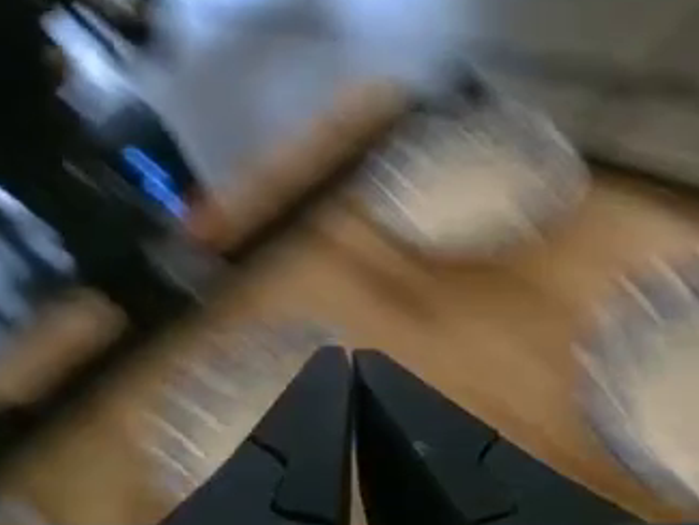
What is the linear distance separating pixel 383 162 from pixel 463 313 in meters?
0.244

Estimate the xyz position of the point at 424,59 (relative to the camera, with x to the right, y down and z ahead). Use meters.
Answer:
(0.266, -0.728, 2.535)

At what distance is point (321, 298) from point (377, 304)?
0.193 ft

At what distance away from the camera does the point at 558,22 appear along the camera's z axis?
7.818 feet

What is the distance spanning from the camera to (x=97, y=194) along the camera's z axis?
576 mm

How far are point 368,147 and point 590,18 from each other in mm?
1856

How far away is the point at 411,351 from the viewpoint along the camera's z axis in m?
0.555

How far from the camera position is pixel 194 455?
1.832ft

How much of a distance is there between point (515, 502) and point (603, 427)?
1.381 feet

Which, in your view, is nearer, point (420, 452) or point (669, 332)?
point (420, 452)

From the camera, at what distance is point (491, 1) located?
105.51 inches

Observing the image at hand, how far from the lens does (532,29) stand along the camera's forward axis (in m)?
2.427

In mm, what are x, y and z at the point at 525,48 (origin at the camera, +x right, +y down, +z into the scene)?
(576, -704, 2346)

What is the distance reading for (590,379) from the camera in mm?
476

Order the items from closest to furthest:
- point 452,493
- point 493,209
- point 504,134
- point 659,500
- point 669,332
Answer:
point 452,493
point 659,500
point 669,332
point 493,209
point 504,134

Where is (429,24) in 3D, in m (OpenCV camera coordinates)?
(0.302, -0.914, 2.720)

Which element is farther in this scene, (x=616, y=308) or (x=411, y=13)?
(x=411, y=13)

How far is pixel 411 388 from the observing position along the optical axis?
3.56 inches

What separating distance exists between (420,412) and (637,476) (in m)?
0.384

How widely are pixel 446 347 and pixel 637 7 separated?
210.6 cm

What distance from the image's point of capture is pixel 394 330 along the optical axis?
22.78 inches

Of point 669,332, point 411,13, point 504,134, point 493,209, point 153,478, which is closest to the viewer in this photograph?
point 669,332
